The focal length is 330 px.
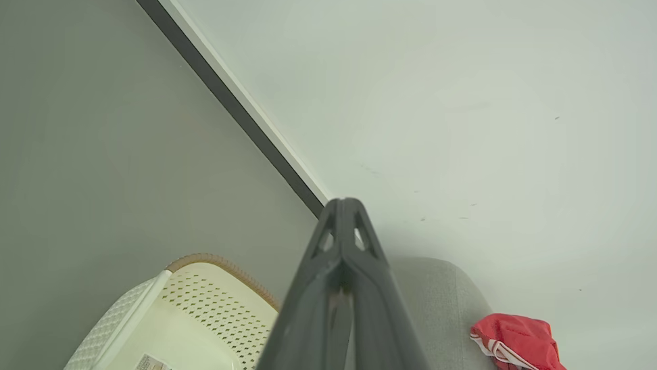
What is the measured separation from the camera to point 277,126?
731 mm

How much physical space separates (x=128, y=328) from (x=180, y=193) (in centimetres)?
31.6

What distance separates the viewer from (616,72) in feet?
1.74

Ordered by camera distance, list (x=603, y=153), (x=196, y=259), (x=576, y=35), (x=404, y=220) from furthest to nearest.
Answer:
(x=404, y=220) → (x=603, y=153) → (x=576, y=35) → (x=196, y=259)

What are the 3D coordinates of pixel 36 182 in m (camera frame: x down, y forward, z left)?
(-0.003, 0.413, 0.370)

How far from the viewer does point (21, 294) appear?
363 mm

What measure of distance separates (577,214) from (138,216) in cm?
88.9

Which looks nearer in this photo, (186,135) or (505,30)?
(505,30)

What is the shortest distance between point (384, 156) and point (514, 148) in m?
0.27

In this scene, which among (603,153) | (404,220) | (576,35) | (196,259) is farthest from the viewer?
(404,220)

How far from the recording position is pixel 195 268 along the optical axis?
421 mm

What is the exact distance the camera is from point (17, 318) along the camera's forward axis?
0.35 meters

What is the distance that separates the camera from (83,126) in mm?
483

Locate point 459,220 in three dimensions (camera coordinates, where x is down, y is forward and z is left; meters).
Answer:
(0.086, 0.787, -0.325)

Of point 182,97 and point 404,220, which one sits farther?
point 404,220

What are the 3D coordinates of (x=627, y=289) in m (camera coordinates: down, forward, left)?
(0.281, 0.809, -0.812)

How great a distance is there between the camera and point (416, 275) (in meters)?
0.70

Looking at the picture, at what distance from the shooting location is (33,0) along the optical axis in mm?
475

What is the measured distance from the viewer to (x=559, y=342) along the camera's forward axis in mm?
994

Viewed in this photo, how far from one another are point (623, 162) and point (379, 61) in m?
0.53

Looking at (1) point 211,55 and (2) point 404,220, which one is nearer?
(1) point 211,55

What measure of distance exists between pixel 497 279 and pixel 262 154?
0.72 m

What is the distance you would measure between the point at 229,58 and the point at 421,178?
1.566 feet
